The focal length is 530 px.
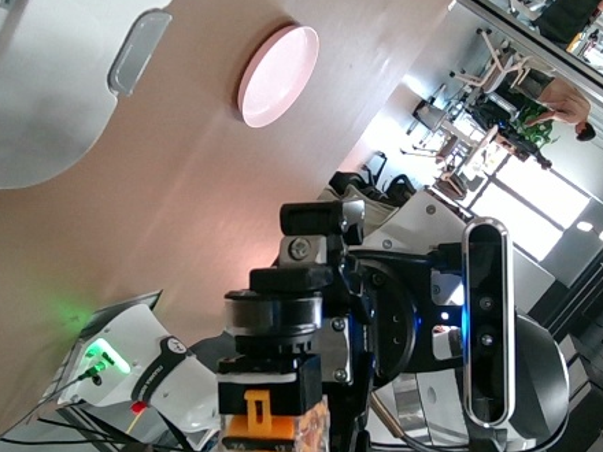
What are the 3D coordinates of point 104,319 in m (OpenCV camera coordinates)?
(-0.343, 0.166, 0.956)

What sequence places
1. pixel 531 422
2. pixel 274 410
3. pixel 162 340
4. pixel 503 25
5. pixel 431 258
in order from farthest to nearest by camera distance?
pixel 503 25, pixel 162 340, pixel 531 422, pixel 431 258, pixel 274 410

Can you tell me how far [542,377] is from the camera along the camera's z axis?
0.36 meters

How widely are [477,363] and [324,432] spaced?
0.13m

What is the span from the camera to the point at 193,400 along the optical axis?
0.92 m

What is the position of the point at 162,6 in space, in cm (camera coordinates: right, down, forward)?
(-9.9, -15.7, 39.7)

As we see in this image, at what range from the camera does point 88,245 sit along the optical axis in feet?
2.53

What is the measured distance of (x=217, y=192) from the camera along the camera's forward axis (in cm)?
99.8

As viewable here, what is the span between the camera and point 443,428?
0.39 meters

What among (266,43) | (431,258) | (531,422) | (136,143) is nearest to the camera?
(431,258)

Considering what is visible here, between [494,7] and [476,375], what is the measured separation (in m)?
1.24

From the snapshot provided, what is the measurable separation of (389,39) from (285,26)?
0.47 m

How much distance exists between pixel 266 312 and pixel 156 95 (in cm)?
55.2

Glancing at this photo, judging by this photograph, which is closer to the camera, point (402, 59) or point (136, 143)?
point (136, 143)

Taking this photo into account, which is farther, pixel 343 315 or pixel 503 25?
pixel 503 25

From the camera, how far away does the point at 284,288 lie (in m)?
0.20

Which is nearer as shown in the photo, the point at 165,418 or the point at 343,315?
the point at 343,315

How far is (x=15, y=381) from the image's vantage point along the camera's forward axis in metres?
0.84

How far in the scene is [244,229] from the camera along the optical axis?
1244 millimetres

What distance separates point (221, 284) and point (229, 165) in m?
0.47

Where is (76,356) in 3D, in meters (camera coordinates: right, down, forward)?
(-0.380, 0.223, 0.922)

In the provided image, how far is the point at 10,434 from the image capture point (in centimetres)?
93.7

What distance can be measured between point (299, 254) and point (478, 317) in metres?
0.13
